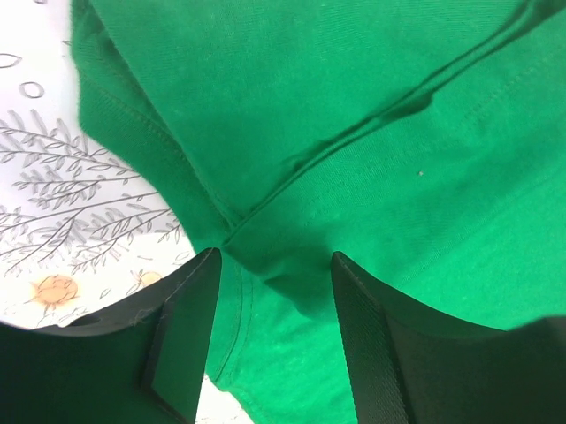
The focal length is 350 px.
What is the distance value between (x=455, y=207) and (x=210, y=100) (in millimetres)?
121

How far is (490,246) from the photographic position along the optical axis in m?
0.21

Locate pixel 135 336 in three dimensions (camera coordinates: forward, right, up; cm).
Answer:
(6.5, -2.7, -2.3)

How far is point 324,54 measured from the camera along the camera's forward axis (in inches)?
4.58

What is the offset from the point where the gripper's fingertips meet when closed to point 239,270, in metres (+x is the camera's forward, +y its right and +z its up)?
(0.028, -0.017, -0.010)

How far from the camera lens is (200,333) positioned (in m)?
0.12

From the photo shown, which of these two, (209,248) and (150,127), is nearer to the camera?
(150,127)

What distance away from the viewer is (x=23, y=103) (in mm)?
121

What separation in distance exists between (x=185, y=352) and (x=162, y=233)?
0.249 ft

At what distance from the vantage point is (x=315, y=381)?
25.4cm

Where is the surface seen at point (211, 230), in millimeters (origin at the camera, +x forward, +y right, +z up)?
(156, -29, -7)

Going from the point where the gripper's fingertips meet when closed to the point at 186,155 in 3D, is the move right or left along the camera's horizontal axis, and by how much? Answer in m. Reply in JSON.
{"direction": "left", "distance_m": 0.031}

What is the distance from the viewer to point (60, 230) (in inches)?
5.95

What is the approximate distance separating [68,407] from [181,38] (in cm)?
9.3

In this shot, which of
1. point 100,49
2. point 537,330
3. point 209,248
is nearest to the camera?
point 537,330

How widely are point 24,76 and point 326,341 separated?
209mm

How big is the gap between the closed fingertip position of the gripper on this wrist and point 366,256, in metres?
0.05

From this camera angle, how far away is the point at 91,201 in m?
0.15

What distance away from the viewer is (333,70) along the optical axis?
0.399ft

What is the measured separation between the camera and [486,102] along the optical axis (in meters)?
0.14

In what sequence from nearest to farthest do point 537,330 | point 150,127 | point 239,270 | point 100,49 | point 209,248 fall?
point 537,330 → point 100,49 → point 150,127 → point 209,248 → point 239,270

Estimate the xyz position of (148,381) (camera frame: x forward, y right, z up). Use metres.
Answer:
(0.071, -0.026, -0.034)

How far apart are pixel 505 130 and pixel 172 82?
141 mm

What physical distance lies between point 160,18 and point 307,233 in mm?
100

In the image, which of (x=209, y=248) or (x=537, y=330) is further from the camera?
(x=209, y=248)

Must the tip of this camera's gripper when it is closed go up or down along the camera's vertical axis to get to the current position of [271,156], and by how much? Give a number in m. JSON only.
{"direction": "up", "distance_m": 0.041}

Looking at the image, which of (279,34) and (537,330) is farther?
(279,34)
